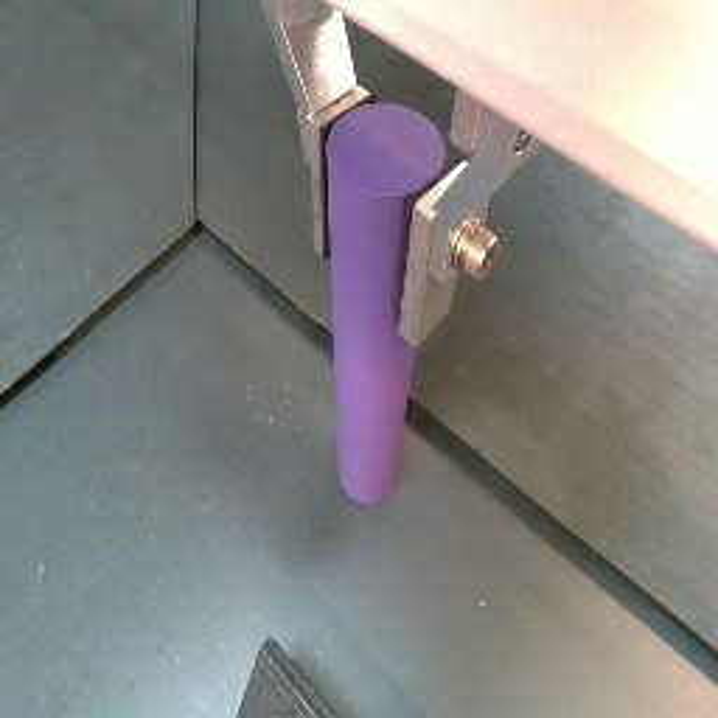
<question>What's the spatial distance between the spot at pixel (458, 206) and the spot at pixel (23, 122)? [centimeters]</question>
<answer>Roughly 28.3 cm.</answer>
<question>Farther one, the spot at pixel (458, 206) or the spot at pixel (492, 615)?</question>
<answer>The spot at pixel (492, 615) is the farther one.</answer>
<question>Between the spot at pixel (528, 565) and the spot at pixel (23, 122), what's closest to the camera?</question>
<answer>Should be the spot at pixel (528, 565).</answer>
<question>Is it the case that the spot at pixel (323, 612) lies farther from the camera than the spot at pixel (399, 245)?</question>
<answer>Yes</answer>
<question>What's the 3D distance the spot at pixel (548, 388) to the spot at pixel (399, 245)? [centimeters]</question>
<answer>Just about 11.8 cm.</answer>
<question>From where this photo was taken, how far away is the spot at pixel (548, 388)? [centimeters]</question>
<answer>It's 21.6 cm away.</answer>
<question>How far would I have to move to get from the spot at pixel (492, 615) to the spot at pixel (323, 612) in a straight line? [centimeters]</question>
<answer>I get 7.9 cm.</answer>
